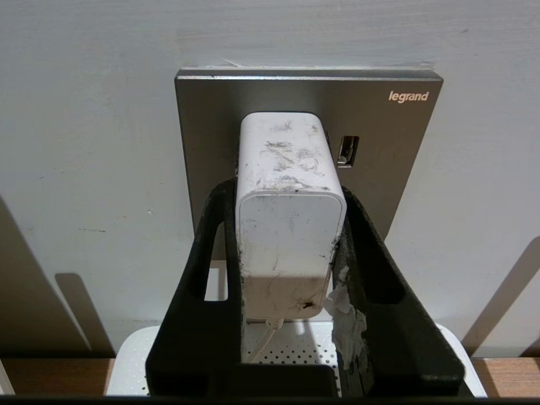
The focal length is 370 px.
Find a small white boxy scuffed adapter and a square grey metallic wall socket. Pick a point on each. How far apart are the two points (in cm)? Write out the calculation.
Small white boxy scuffed adapter: at (291, 206), depth ≈ 10.1 cm
Square grey metallic wall socket: at (373, 104), depth ≈ 12.4 cm
Difference in the image plane ≈ 4.6 cm
Depth difference = 12.4 − 10.1 = 2.3 cm
Straight-line distance = √(difference in the image plane² + depth difference²) = √(4.6² + 2.3²) = 5.1 cm
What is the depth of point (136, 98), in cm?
13.2
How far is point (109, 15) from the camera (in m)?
0.113
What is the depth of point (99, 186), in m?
0.160
